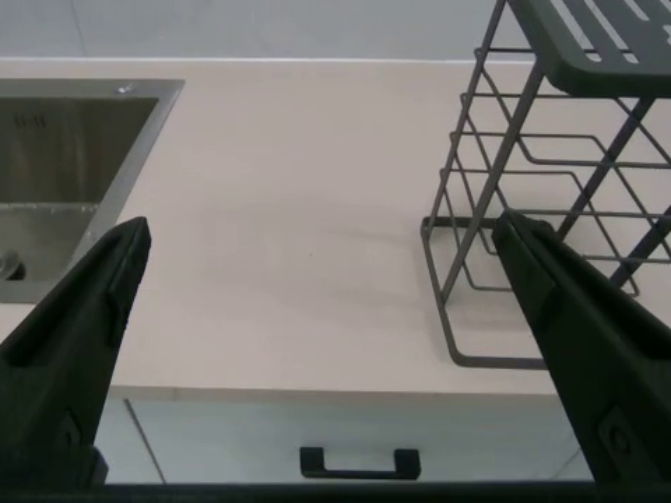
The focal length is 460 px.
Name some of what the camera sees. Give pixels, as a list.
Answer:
- black drawer handle (358,474)

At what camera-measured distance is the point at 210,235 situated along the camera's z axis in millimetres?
408

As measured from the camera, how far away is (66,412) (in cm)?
7.5

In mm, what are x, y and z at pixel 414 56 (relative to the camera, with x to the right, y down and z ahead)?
(125, -315, 760)

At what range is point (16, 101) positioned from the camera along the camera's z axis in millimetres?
580

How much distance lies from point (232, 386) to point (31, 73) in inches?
24.91

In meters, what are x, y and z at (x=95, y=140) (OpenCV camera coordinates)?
(-0.336, -0.155, 0.614)

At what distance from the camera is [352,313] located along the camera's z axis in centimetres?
35.6

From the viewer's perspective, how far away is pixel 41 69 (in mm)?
659

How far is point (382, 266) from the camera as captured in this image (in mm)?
398

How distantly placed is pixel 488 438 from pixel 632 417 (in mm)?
337

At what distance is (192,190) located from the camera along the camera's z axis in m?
0.456

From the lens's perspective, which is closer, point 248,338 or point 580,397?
point 580,397

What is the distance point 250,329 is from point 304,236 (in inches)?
4.43

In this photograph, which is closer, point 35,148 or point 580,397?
point 580,397

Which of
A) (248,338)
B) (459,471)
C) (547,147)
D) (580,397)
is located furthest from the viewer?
(547,147)

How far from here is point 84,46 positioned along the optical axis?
686 mm
